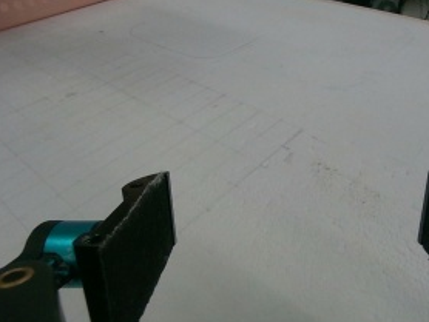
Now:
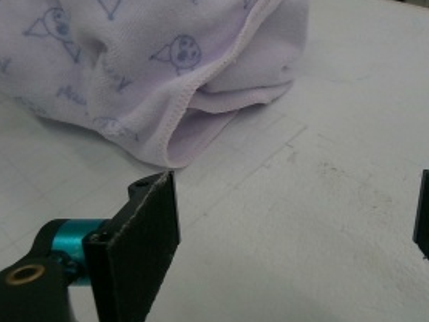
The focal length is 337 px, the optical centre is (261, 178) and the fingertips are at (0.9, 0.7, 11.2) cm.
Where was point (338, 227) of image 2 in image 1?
[330, 220]
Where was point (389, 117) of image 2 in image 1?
[379, 120]
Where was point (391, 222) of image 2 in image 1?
[379, 215]
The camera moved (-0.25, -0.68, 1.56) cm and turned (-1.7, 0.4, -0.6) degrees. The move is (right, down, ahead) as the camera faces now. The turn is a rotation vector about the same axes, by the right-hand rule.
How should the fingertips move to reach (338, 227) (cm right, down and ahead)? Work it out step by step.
In image 1: (330, 220)
Lens distortion: small
Without the rotation = (330, 220) rotated by (1.7, -0.4, 0.6) degrees = (327, 211)
Disparity in y = 211 - 227 = -16 px
Pixels from centre = 211 - 178 = 33 px
Depth = (focal length × move down - pixels from centre × move ahead) / disparity = (337 × (-0.68) - 33 × 1.56) / (-16) = (-229.16 - 51.48) / (-16) = -280.64 / (-16) = 17.5 cm
Right of the camera = (x - centre x) × depth / focal length = (338 - 261) × 17.5 / 337 = 4.0 cm
Down from the camera = (y - centre y) × depth / focal length = (227 - 178) × 17.5 / 337 = 2.5 cm
Offset = (right, down, depth) - fingertips = (4.0, 2.5, 17.5) - (0.9, 0.7, 11.2) = (3.1, 1.8, 6.3) cm
If I closed now, would that point be between the fingertips? no
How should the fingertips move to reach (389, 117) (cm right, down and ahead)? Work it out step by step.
In image 1: (379, 120)
Lens distortion: small
Without the rotation = (379, 120) rotated by (1.7, -0.4, 0.6) degrees = (378, 111)
Disparity in x = 378 - 389 = -11 px
Pixels from centre = 378 - 261 = 117 px
Depth = (focal length × move right - pixels from centre × move ahead) / disparity = (337 × (-0.25) - 117 × 1.56) / (-11) = (-84.25 - 182.52) / (-11) = -266.77 / (-11) = 24.3 cm
Right of the camera = (x - centre x) × depth / focal length = (389 - 261) × 24.3 / 337 = 9.2 cm
Down from the camera = (y - centre y) × depth / focal length = (117 - 178) × 24.3 / 337 = -4.4 cm
Offset = (right, down, depth) - fingertips = (9.2, -4.4, 24.3) - (0.9, 0.7, 11.2) = (8.3, -5.1, 13.1) cm
If I closed now, would that point be between the fingertips? no
